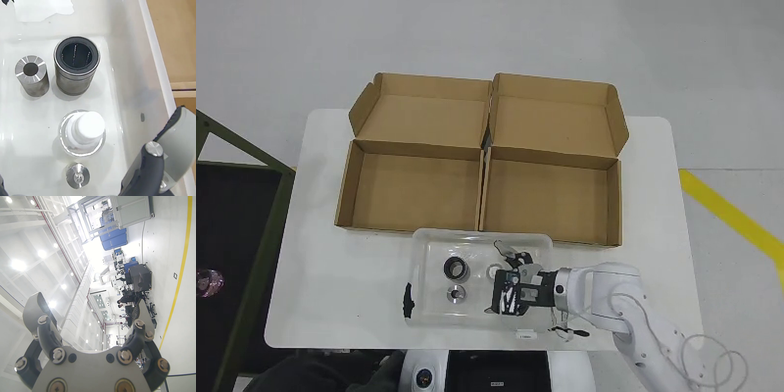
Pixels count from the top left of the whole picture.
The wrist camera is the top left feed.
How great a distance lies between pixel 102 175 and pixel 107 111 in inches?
3.45

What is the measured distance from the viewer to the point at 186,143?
90 mm

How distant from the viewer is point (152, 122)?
0.564ft

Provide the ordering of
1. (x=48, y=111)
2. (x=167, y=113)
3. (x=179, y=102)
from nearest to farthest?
(x=167, y=113), (x=179, y=102), (x=48, y=111)

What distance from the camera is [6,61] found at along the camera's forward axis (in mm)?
232

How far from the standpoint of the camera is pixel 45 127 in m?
0.215

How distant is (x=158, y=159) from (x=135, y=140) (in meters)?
0.128

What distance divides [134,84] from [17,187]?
0.194 metres

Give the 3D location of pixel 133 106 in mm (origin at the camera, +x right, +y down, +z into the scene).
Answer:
(43, 11, 211)

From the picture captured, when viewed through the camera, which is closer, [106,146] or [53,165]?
[53,165]

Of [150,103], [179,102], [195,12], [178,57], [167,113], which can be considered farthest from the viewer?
[195,12]

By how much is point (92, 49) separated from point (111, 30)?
9.9 centimetres

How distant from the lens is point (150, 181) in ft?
0.244

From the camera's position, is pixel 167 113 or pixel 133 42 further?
pixel 133 42

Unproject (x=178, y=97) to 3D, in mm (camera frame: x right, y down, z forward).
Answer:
(86, 0, 188)

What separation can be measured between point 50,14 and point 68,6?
0.088 feet

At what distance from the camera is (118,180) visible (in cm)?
21.3

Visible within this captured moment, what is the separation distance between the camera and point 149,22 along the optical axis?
6.98 inches

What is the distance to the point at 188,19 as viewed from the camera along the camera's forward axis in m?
0.321

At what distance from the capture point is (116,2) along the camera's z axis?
220mm

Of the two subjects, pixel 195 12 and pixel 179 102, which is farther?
pixel 195 12

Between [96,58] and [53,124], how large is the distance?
107 millimetres

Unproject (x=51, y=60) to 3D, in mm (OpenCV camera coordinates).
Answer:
(-74, -59, 248)
